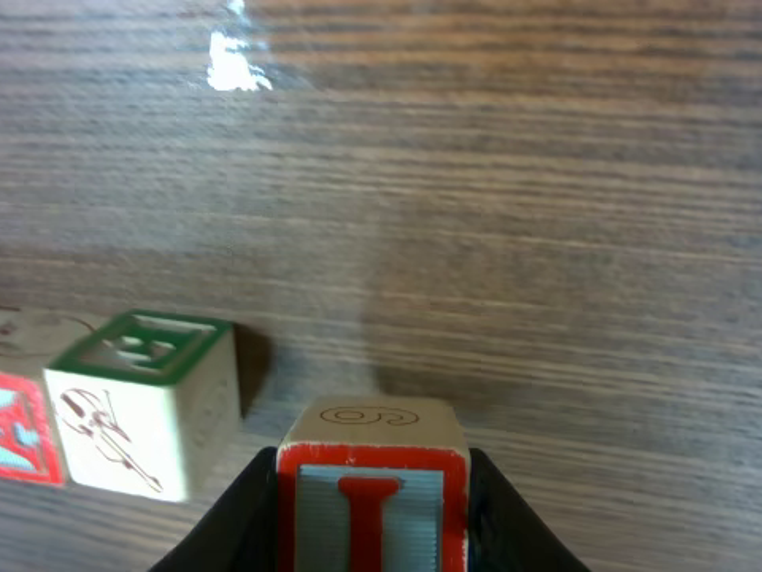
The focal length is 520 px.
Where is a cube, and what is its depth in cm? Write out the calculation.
Location: (145, 380)
Endpoints: (53, 405), (238, 405)
Apparent span = 238 - 53 = 185 px
Physical span ≈ 3.9 cm
Depth = focal length · physical span / apparent span = 520 · 3.9 / 185 = 11.0 cm
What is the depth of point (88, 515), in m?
0.164
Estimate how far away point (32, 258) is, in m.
0.130
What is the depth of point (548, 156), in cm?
9.9
